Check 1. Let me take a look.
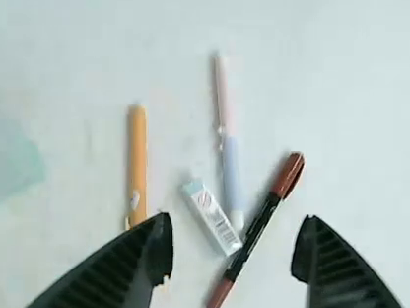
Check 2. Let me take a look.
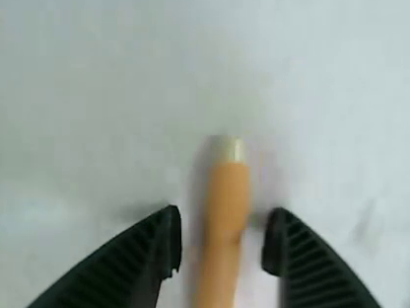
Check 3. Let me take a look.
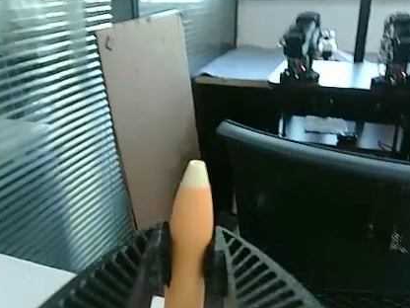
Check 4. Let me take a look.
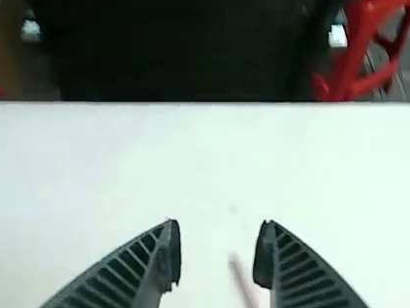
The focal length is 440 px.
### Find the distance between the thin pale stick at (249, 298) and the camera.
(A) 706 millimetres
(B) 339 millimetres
(B) 339 millimetres

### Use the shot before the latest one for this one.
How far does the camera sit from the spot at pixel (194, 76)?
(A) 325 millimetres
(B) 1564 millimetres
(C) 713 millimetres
(B) 1564 millimetres

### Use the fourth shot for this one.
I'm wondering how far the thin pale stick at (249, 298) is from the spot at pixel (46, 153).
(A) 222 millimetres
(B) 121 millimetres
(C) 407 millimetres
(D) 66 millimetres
(A) 222 millimetres

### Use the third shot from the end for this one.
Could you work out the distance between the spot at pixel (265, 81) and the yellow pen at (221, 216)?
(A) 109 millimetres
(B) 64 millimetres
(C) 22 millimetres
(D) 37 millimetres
(D) 37 millimetres

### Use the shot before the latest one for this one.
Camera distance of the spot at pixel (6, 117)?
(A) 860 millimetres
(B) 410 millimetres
(A) 860 millimetres

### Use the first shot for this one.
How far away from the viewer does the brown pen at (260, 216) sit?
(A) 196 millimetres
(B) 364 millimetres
(B) 364 millimetres

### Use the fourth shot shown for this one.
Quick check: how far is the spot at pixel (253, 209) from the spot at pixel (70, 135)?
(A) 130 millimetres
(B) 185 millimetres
(B) 185 millimetres

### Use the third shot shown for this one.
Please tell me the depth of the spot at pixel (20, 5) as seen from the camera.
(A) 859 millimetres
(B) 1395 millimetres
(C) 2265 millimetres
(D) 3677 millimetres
(A) 859 millimetres

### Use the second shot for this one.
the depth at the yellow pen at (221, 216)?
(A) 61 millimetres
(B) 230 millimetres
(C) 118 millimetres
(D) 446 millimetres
(C) 118 millimetres

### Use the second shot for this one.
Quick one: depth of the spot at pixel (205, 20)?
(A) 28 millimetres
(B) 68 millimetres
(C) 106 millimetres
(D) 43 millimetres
(C) 106 millimetres

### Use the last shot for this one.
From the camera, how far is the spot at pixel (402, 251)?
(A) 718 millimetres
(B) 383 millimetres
(B) 383 millimetres

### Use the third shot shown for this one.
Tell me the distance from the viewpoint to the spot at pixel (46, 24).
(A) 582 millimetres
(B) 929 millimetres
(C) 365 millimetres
(B) 929 millimetres

